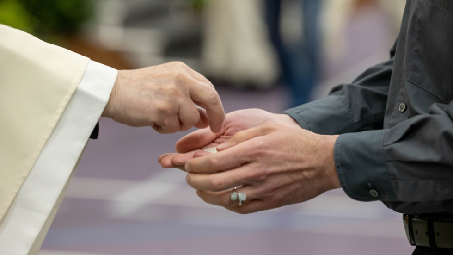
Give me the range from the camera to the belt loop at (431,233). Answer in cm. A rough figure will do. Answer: 79 cm
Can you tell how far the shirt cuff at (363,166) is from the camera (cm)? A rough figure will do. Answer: 76 cm
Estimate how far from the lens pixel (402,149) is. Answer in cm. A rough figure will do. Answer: 74 cm
